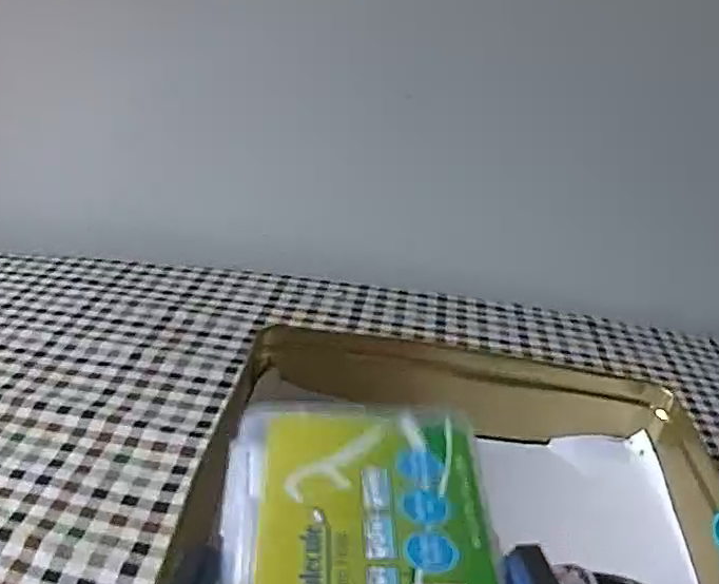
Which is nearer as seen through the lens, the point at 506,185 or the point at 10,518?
the point at 10,518

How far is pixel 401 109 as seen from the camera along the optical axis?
1.388 ft

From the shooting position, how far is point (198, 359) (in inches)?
13.50

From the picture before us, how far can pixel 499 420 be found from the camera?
11.47 inches

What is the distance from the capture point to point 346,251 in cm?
46.8

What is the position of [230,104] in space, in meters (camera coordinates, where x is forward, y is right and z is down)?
(0.426, -0.088, -0.131)

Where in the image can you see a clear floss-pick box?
(361, 500)

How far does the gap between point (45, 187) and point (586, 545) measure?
1.443 feet

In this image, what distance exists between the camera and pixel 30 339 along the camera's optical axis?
1.120 feet

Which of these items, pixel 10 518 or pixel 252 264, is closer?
pixel 10 518

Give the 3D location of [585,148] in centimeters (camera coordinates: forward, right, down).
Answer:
(42.5, 15.6, -10.4)

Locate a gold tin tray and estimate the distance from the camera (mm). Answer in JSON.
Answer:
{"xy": [487, 363], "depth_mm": 284}

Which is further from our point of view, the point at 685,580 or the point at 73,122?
the point at 73,122

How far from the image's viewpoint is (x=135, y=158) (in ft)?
1.454

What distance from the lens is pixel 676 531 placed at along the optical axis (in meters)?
0.234

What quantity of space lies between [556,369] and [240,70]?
0.934 feet

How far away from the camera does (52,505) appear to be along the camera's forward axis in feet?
0.756

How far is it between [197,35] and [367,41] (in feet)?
0.373

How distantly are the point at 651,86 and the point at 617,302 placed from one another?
0.167 meters
